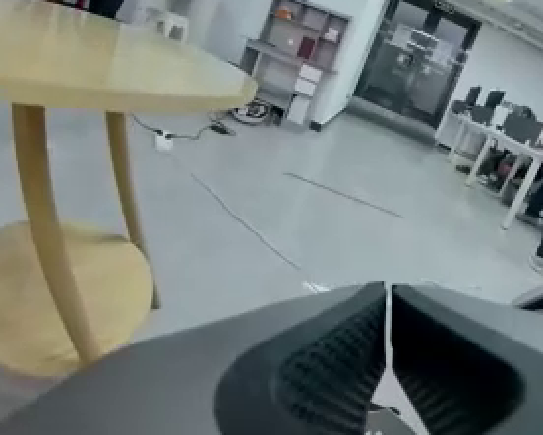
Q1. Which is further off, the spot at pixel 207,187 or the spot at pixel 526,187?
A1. The spot at pixel 526,187

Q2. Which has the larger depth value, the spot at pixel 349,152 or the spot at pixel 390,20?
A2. The spot at pixel 390,20

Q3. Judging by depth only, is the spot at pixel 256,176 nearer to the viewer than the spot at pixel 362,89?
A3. Yep

